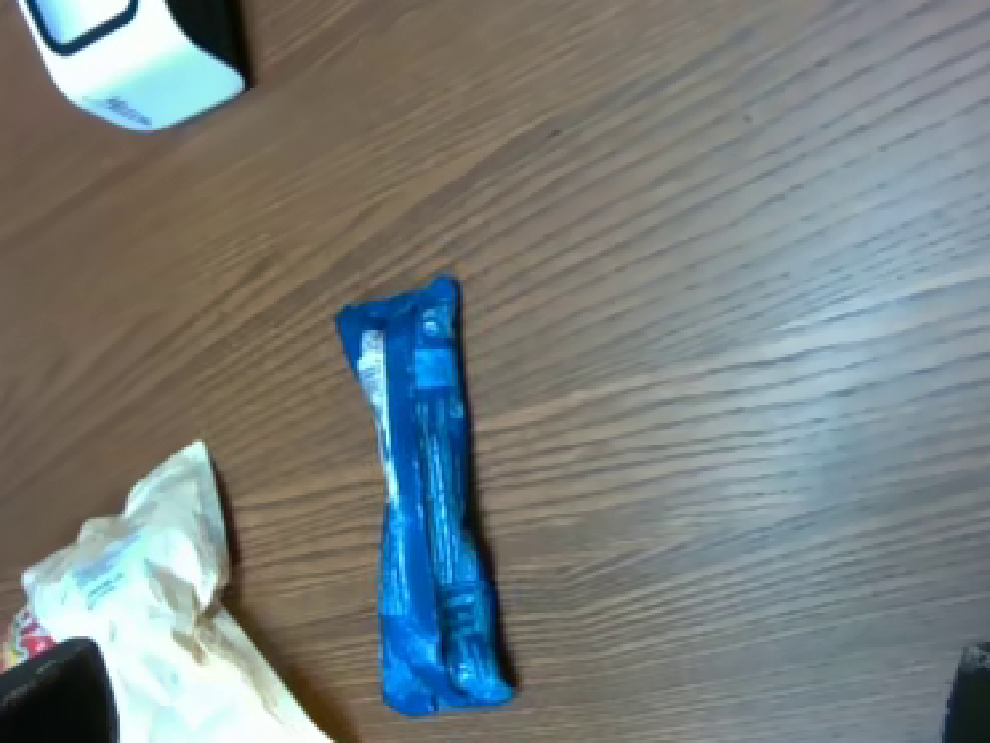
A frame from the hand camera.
A scanner reads this picture one horizontal line at a time, beginning with the top line. Which of the scanner or the blue packet seen at x=429, y=496 does it reach first?
the scanner
If sunlight bounced off a mirror at the blue packet seen at x=429, y=496 and landed on the scanner, which way in the frame would the reflected light travel, left or right?
left
Should the gripper head right in the camera's view if it wants to get sideways closer to the scanner?
no
